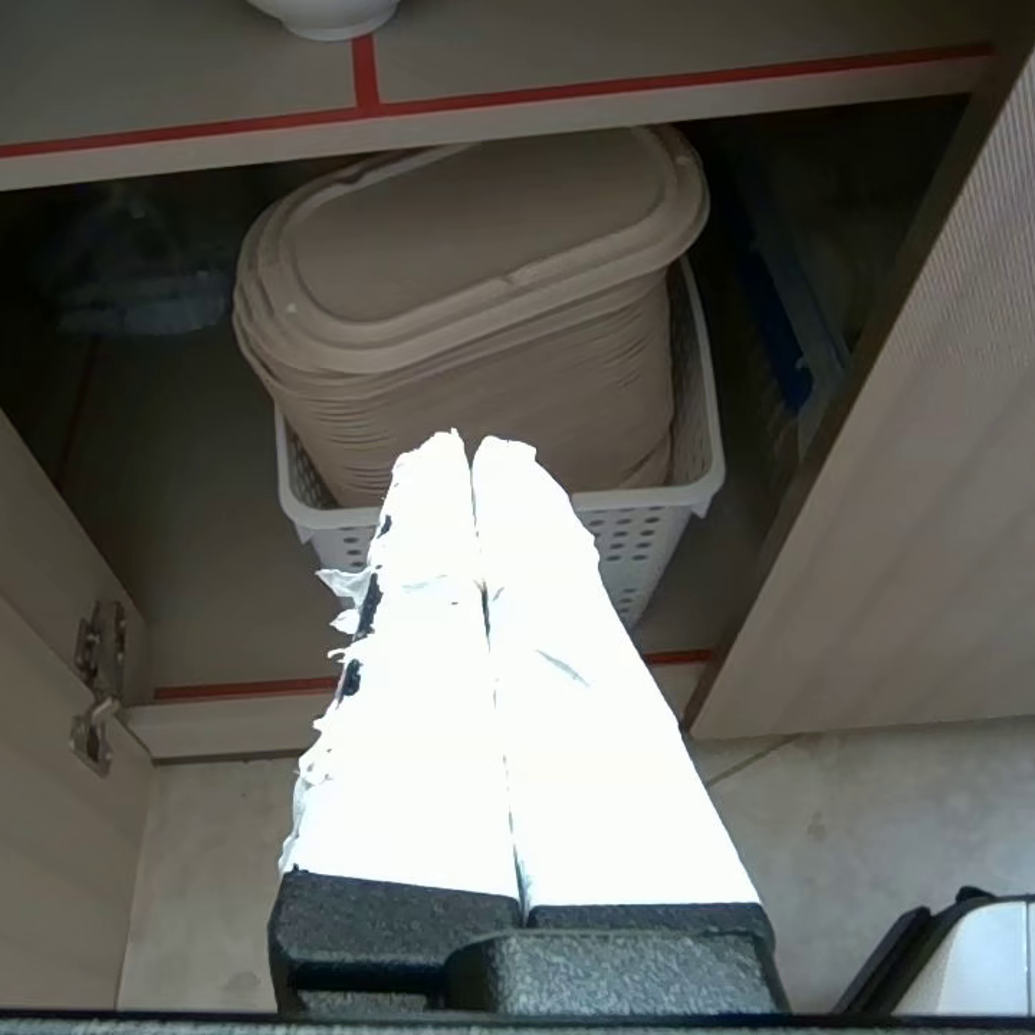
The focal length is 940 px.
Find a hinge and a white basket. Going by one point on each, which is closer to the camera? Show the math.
Hinge: at (105, 627), depth ~ 62.8 cm
White basket: at (636, 519), depth ~ 55.2 cm
Compare the depths: 55.2 < 62.8
Closer to the camera: white basket
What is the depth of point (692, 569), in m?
0.697
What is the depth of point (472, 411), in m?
0.510
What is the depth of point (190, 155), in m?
0.390
